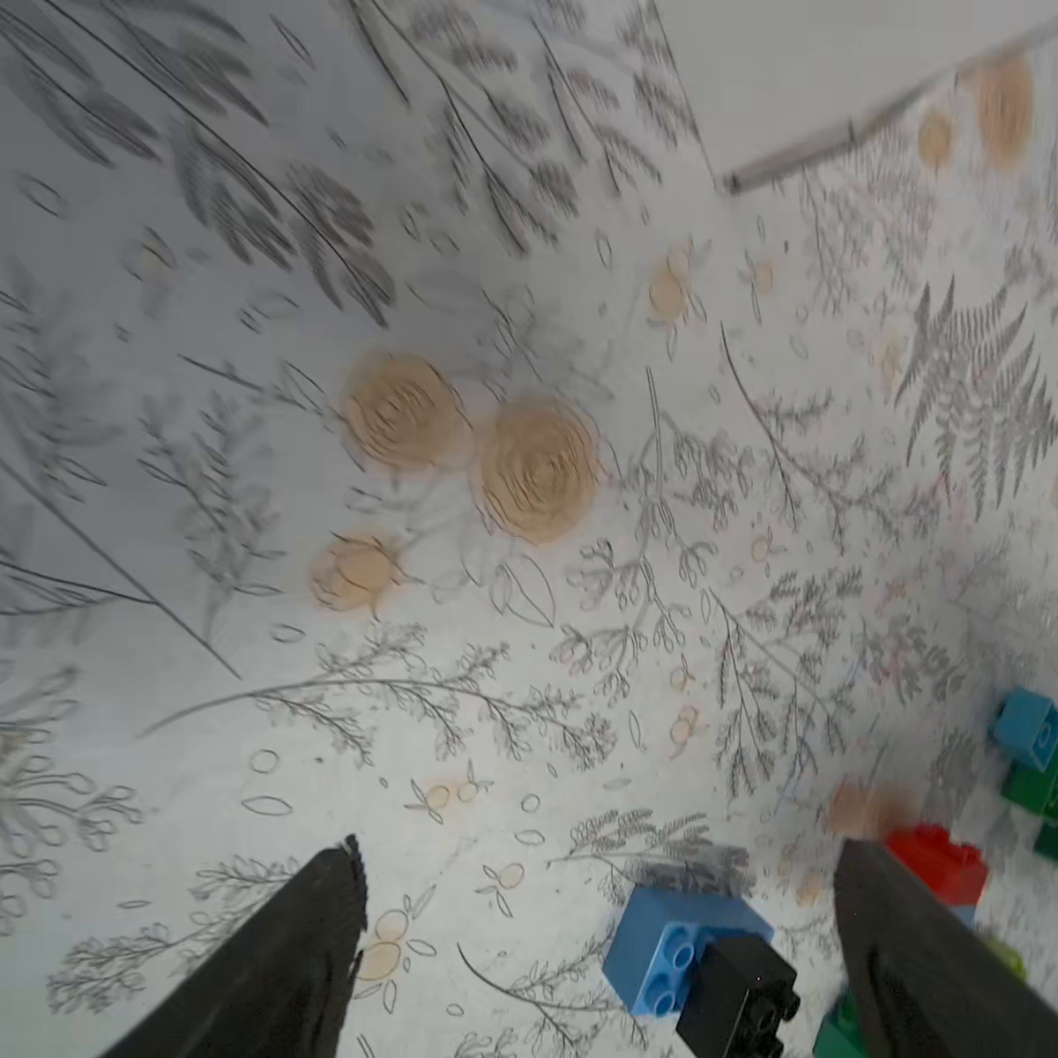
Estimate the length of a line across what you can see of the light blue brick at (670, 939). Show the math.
True span ≈ 5.3 cm
Edges: (612, 986), (725, 896)
Apparent span = √((725 − 612)² + (986 − 896)²) = 144 px
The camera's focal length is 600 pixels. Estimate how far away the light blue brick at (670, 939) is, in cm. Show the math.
Depth = focal length × true span ÷ apparent span = 600 × 5.3 ÷ 144 = 22.1 cm
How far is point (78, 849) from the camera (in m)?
0.129
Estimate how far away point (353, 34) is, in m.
0.130
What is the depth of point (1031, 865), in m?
0.402
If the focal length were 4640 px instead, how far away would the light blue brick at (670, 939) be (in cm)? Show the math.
Depth = focal length × true span ÷ apparent span = 4640 × 5.3 ÷ 144 = 170.8 cm
